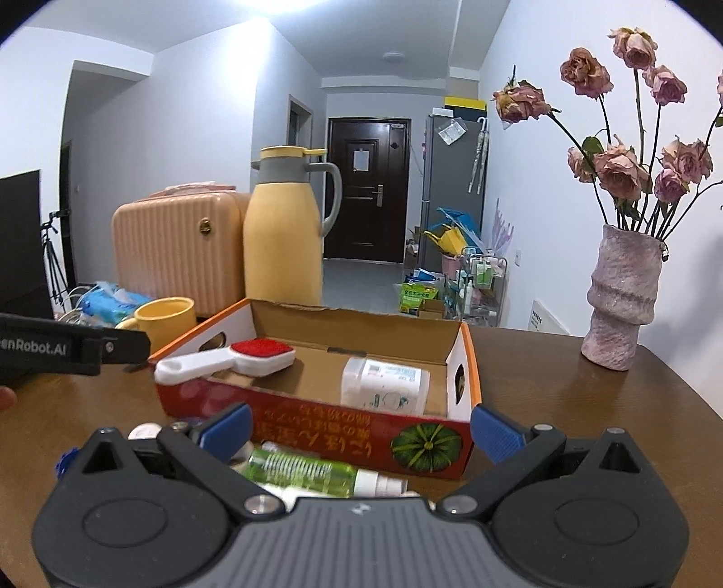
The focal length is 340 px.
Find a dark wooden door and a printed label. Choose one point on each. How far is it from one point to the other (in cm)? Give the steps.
Dark wooden door: at (368, 190), depth ≈ 442.5 cm
Printed label: at (384, 385), depth ≈ 31.1 cm
Offset in the image plane ≈ 194.9 cm
Depth offset = 442.5 - 31.1 = 411.4 cm
Distance = sqrt(offset in the image plane^2 + depth offset^2) = sqrt(194.9^2 + 411.4^2) = 455.2 cm
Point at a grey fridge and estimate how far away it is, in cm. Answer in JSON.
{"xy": [452, 181], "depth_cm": 272.1}
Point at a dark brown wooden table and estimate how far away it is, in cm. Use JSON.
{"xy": [633, 407], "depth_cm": 36.2}
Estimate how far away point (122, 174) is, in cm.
261.7
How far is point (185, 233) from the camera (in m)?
0.518
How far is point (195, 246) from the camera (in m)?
0.525
